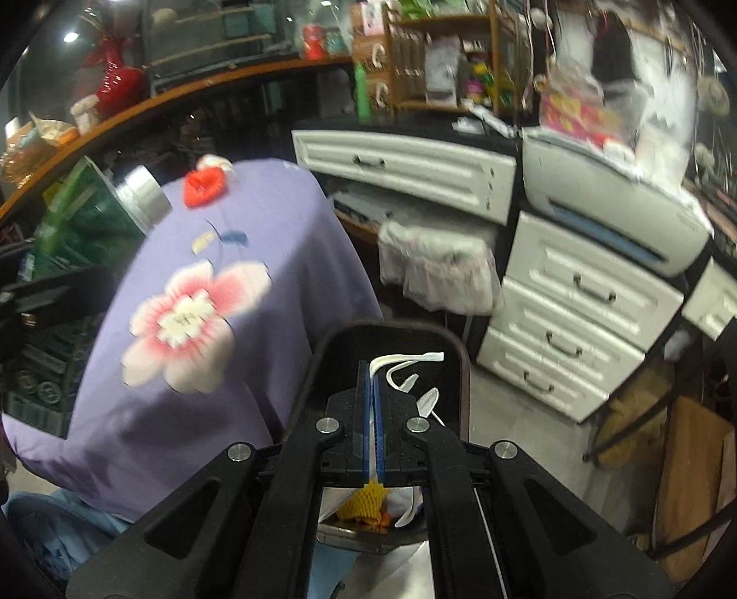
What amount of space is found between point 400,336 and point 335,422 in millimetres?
345

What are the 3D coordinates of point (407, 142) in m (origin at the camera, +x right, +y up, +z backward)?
(0.091, 0.371, -0.602)

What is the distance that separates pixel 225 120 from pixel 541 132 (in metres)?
2.202

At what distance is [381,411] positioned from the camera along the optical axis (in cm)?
9.2

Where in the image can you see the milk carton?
(92, 217)

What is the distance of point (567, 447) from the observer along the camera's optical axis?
0.646 m

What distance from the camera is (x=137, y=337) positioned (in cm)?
19.6

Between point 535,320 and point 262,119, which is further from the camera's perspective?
point 262,119

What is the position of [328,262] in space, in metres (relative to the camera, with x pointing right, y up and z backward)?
(-0.051, 0.044, -0.350)

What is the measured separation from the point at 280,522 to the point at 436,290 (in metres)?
0.748

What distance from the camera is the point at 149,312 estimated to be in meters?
0.220

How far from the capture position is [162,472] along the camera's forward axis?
0.152 meters

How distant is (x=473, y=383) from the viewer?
0.881 m

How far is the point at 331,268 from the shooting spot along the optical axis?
0.361 metres

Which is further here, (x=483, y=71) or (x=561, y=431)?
(x=561, y=431)

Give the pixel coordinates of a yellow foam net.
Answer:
[364, 496]

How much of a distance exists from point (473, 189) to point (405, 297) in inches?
17.46

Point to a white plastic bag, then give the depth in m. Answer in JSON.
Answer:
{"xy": [438, 272], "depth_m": 0.716}

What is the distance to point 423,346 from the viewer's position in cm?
41.7

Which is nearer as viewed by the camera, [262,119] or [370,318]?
[370,318]
